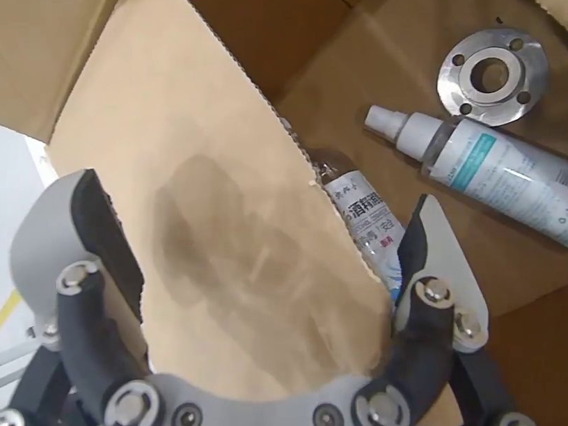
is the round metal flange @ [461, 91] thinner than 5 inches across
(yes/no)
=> Yes
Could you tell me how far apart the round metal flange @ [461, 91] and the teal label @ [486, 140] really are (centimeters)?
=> 3.5
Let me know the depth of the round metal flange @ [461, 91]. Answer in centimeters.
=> 20.0
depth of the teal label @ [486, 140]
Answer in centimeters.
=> 18.7
